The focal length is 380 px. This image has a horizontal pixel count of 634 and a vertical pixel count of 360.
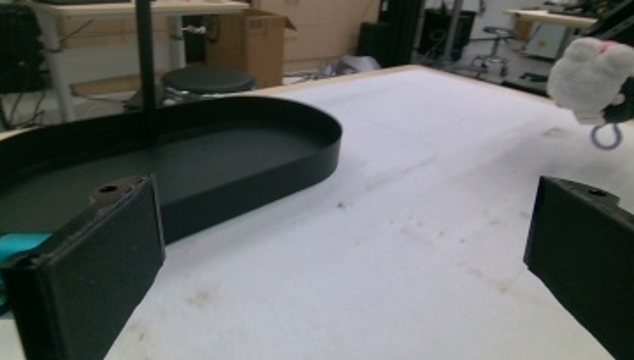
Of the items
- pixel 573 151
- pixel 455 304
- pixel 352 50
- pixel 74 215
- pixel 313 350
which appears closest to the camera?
pixel 313 350

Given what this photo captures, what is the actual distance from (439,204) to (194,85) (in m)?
1.025

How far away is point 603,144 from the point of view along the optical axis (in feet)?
1.511

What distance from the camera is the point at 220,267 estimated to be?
0.729 feet

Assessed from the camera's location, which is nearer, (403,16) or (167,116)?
(167,116)

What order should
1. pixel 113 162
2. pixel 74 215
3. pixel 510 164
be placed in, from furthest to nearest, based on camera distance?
1. pixel 510 164
2. pixel 113 162
3. pixel 74 215

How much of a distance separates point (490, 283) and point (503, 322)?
2.9cm

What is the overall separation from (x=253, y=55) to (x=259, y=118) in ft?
6.731

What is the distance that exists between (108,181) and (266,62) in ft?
7.403

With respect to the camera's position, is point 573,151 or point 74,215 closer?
point 74,215

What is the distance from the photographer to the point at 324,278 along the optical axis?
0.732 ft

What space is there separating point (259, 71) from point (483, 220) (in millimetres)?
2277

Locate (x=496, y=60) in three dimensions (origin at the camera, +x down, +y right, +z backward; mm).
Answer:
(-1127, 1683, -3589)

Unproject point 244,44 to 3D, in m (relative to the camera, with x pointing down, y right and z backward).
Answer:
(-0.817, -0.435, -2.261)

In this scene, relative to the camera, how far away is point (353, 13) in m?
3.209

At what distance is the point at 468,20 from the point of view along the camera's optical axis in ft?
12.074

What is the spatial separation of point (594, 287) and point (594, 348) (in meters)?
0.163

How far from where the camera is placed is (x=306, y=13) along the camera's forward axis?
2.868 m

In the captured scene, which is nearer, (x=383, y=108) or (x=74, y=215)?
(x=74, y=215)

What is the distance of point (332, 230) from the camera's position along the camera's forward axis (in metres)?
0.264

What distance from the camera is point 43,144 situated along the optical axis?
29.1 cm

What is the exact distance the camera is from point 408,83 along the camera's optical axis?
2.084 feet

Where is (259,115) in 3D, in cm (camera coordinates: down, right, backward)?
(-7.2, -6.4, -41.5)
